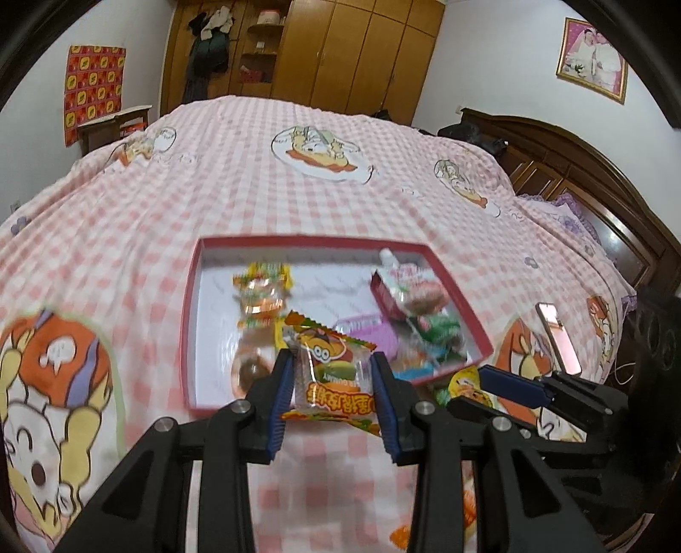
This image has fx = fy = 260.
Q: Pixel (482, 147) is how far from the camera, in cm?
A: 112.5 centimetres
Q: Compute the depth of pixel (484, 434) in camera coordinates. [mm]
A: 63 millimetres
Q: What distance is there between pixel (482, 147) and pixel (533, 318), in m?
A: 1.270 metres
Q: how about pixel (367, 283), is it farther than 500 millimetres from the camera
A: no
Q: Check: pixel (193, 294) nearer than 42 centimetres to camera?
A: yes
